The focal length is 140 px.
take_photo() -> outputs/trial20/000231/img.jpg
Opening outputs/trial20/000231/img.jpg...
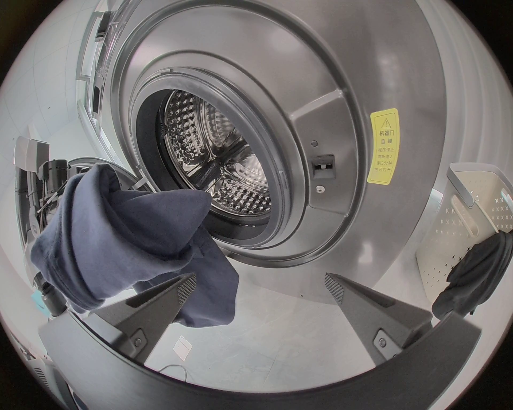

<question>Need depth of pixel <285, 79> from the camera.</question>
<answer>Roughly 7.3 centimeters.</answer>
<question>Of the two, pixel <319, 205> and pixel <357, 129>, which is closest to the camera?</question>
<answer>Pixel <357, 129>.</answer>
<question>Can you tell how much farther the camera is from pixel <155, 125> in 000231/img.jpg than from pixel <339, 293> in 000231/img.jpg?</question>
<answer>Roughly 14.1 centimeters.</answer>
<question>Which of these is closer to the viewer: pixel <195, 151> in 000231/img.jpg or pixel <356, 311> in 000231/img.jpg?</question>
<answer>Pixel <356, 311> in 000231/img.jpg.</answer>
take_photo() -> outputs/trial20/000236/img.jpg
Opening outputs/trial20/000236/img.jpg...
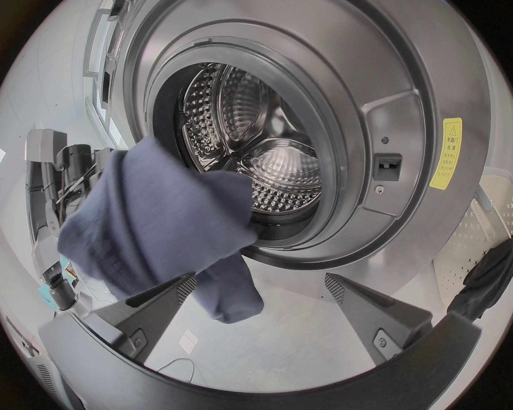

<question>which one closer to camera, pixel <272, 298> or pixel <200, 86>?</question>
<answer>Pixel <200, 86>.</answer>
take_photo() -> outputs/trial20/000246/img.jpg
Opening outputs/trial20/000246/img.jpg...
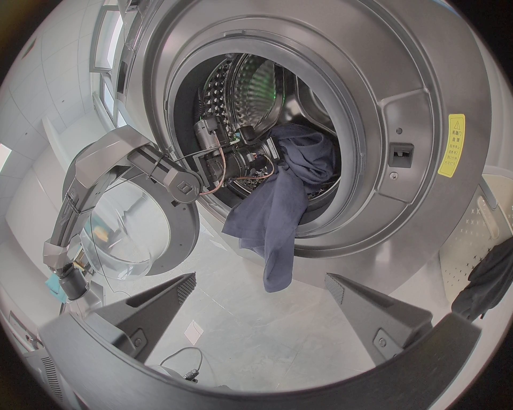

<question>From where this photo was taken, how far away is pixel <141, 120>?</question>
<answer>Roughly 23.4 centimeters.</answer>
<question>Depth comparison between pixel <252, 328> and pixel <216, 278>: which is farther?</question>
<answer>Pixel <216, 278>.</answer>
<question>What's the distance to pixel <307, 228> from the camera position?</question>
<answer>Roughly 21.7 centimeters.</answer>
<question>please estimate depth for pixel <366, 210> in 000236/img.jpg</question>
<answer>Roughly 11.2 centimeters.</answer>
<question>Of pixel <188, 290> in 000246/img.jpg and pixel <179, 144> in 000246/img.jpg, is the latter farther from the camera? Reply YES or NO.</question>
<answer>YES.</answer>
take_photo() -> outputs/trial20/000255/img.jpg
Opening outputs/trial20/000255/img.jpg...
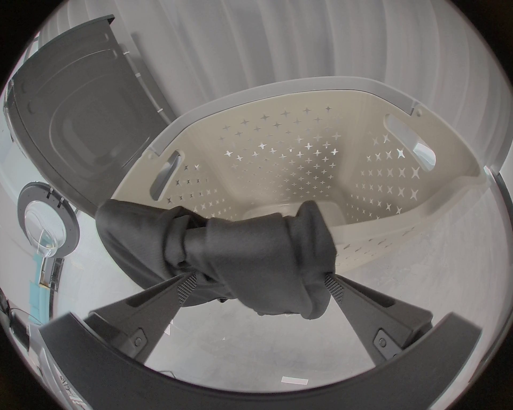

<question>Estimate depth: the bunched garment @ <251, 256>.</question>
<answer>Roughly 7.3 centimeters.</answer>
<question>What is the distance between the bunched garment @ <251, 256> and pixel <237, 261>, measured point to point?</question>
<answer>Roughly 0.9 centimeters.</answer>
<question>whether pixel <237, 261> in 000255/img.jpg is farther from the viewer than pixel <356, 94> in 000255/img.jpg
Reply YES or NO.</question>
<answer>NO.</answer>
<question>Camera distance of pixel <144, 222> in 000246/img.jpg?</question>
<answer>Roughly 27.8 centimeters.</answer>
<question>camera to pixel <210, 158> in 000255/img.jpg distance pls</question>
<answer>Roughly 29.9 centimeters.</answer>
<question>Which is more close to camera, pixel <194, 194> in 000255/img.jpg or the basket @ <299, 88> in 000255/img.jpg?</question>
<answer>The basket @ <299, 88> in 000255/img.jpg.</answer>
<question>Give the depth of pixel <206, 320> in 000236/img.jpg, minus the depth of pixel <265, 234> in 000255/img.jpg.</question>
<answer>37.2 centimeters.</answer>
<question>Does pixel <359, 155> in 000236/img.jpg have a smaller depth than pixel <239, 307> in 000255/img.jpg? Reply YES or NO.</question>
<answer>YES.</answer>
